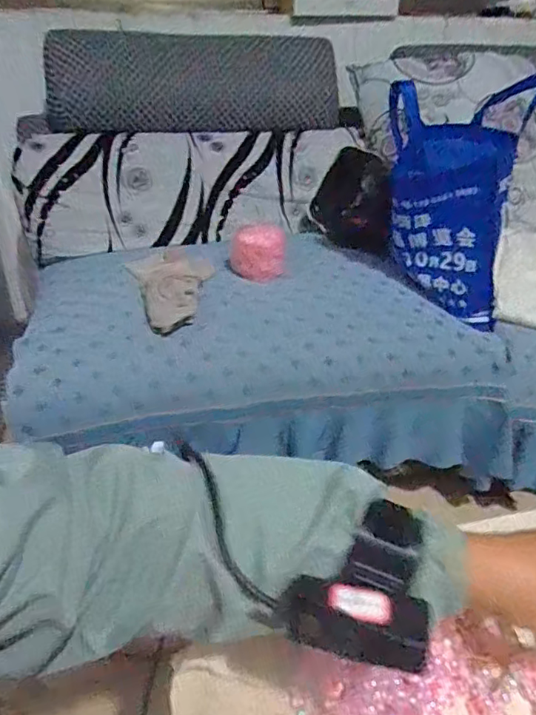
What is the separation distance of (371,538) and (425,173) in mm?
869

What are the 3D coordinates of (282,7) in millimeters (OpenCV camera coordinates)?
(41, -994, 1612)

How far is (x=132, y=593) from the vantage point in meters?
0.302

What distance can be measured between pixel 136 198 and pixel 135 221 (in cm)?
5.5

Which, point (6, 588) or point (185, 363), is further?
point (185, 363)

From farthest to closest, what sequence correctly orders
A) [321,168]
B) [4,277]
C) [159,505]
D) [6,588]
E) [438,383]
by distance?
[321,168] > [4,277] > [438,383] > [159,505] > [6,588]

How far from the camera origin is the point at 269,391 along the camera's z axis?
0.983m

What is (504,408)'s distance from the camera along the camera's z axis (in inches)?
42.80

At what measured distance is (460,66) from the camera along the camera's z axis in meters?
1.398

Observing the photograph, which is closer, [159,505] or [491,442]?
[159,505]

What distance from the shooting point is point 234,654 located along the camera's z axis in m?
0.405

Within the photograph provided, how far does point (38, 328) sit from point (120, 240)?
449mm

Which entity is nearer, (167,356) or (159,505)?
(159,505)

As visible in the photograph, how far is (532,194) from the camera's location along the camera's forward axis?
4.467ft

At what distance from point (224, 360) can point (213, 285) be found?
0.738 ft

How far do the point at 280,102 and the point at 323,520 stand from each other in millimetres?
1416

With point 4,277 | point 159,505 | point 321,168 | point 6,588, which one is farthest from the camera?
point 321,168

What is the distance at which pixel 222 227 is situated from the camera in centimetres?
144.4

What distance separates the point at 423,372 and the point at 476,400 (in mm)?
134

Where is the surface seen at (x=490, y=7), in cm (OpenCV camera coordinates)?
(69.6, -109.6, 177.9)

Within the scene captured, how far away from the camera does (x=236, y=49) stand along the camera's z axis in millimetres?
1399

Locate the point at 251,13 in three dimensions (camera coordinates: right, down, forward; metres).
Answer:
(-0.048, -0.982, 1.618)

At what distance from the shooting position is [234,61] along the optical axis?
4.555 feet
